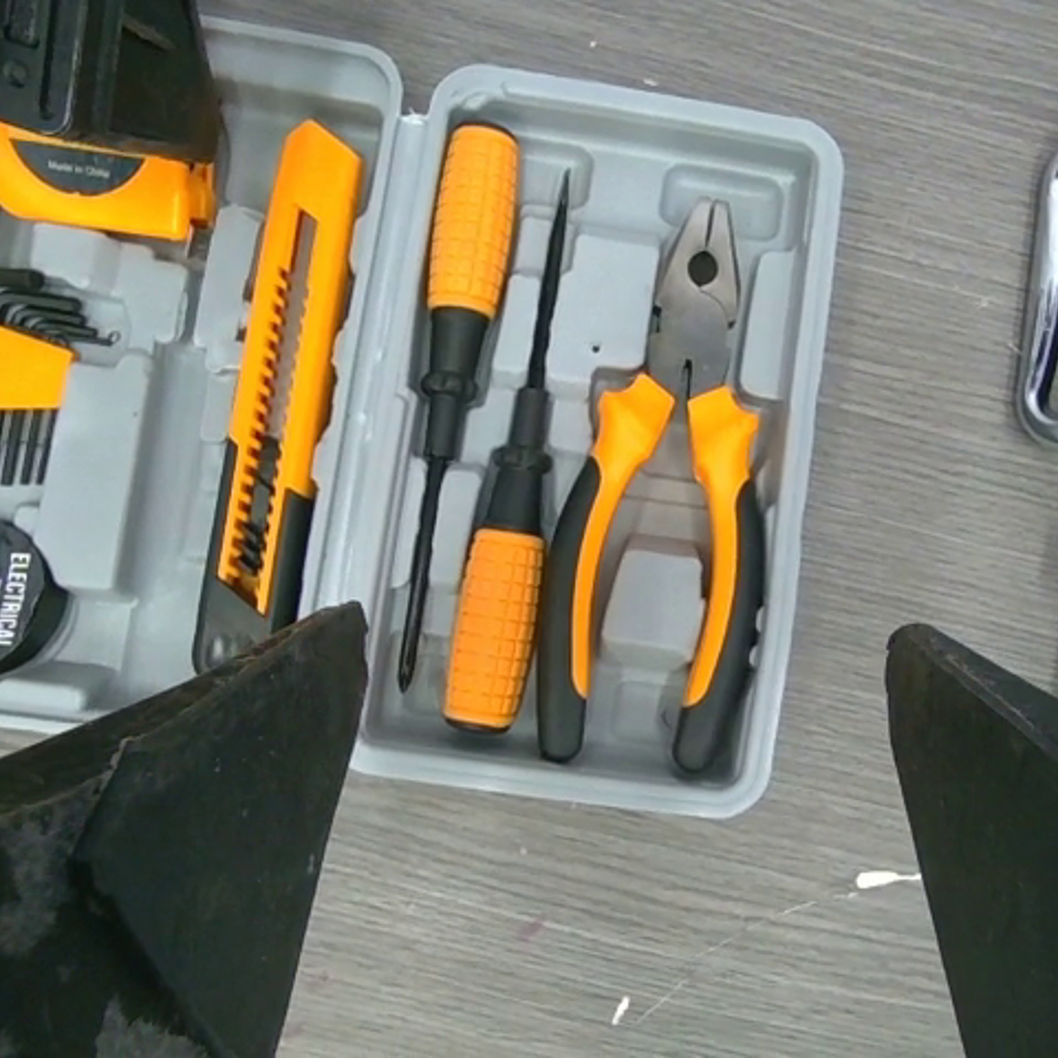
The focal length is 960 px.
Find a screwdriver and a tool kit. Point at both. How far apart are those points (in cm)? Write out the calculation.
Screwdriver: at (474, 208), depth ≈ 26.6 cm
Tool kit: at (384, 362), depth ≈ 26.3 cm
Gap across the image ≈ 5.0 cm
Depth gap = 26.6 - 26.3 = 0.3 cm
Straight-line distance = sqrt(gap across the image^2 + depth gap^2) = sqrt(5.0^2 + 0.3^2) = 5.0 cm
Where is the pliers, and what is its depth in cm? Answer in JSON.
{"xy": [695, 287], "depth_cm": 27.3}
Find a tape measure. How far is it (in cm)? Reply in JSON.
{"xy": [60, 181], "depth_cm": 25.6}
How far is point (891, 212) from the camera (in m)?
0.301
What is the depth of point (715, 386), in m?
0.271
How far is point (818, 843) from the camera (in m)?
0.283
